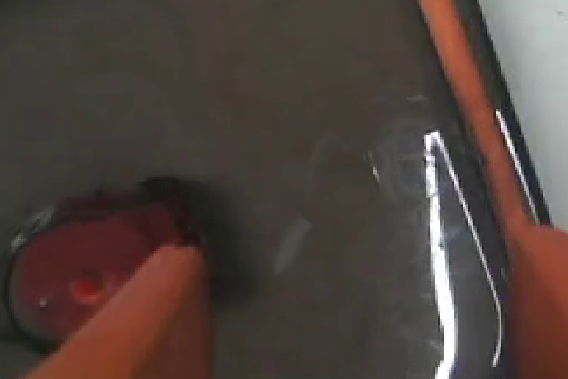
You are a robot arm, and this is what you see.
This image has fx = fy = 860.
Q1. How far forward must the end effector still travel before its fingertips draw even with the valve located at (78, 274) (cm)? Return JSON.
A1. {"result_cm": 4.7}

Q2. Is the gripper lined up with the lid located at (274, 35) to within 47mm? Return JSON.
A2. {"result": true}

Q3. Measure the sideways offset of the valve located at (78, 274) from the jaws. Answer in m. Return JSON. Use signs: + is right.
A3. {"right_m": -0.056}

